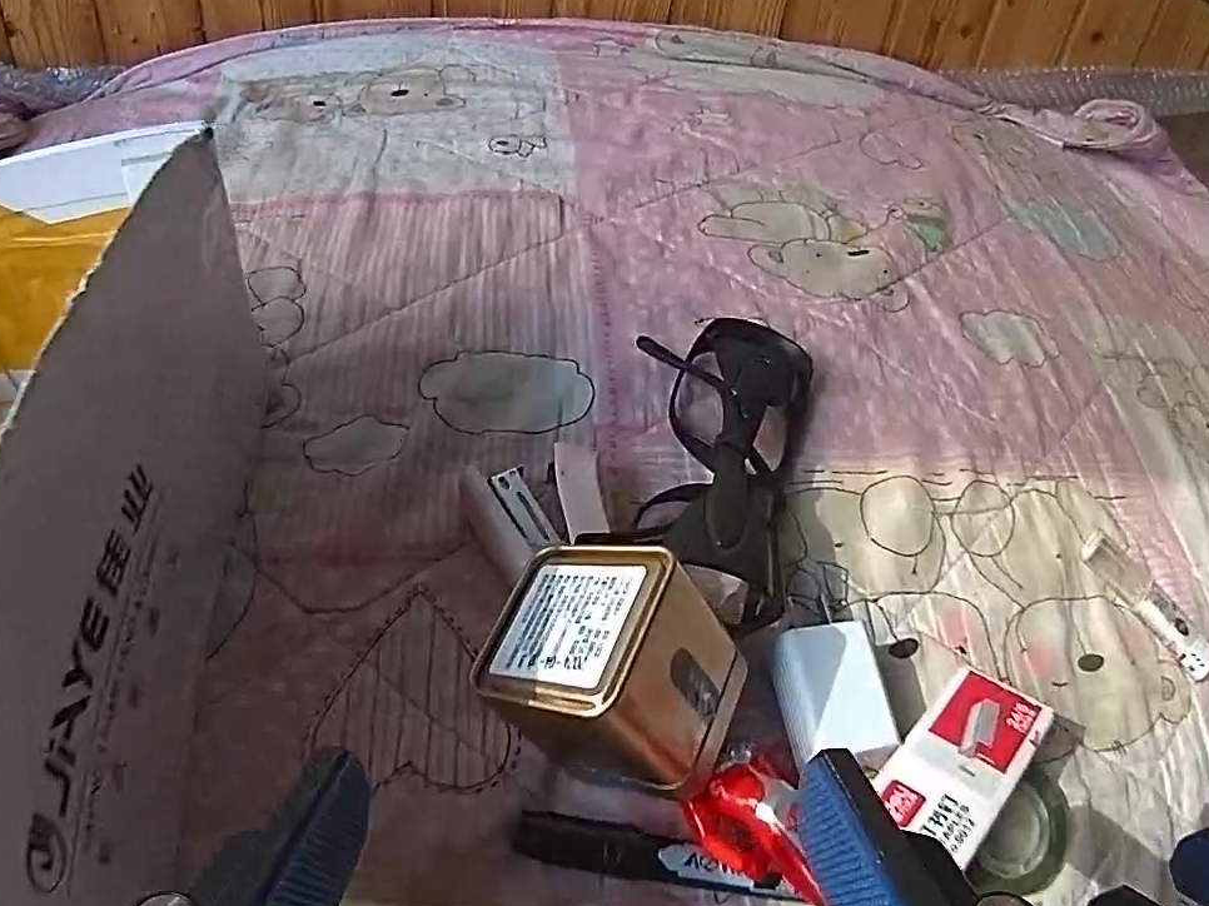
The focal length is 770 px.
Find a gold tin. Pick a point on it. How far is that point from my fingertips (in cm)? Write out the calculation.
Where the fingertips would meet: pixel (580, 757), depth ≈ 13.1 cm
Gold tin: pixel (606, 660), depth ≈ 17.4 cm
Forward = object depth − fingertip depth = 17.4 − 13.1 = 4.3 cm
Right of the fingertips ≈ 0.6 cm
Down from the fingertips ≈ -1.1 cm
Distance = √(forward² + right² + down²) = √(4.3² + 0.6² + (-1.1)²) = 4.5 cm
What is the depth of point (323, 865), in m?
0.094
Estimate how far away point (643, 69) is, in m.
0.478
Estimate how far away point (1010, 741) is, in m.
0.205
